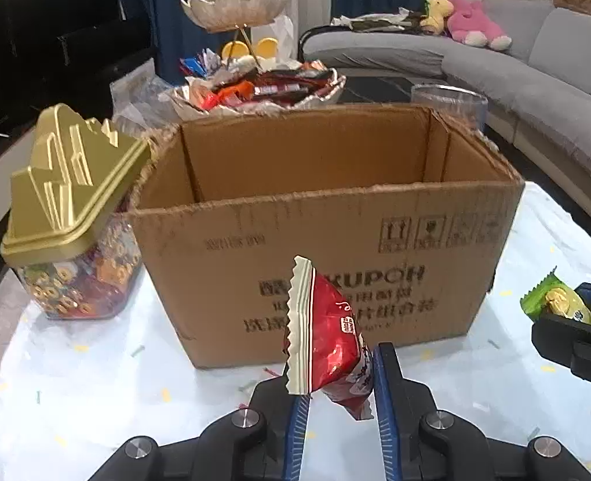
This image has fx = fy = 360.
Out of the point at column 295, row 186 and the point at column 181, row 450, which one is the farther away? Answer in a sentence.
In terms of distance to the camera, between the point at column 295, row 186 and the point at column 181, row 450 the larger belongs to the point at column 295, row 186.
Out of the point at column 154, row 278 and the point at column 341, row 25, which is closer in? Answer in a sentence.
Between the point at column 154, row 278 and the point at column 341, row 25, the lens is nearest to the point at column 154, row 278.
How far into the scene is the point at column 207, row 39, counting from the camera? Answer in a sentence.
The distance between the lens and the point at column 207, row 39 is 218.9 centimetres.
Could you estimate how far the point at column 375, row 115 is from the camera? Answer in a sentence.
The point at column 375, row 115 sits 29.6 centimetres from the camera.
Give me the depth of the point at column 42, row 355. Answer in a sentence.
The camera is separated from the point at column 42, row 355 by 28.0 centimetres.
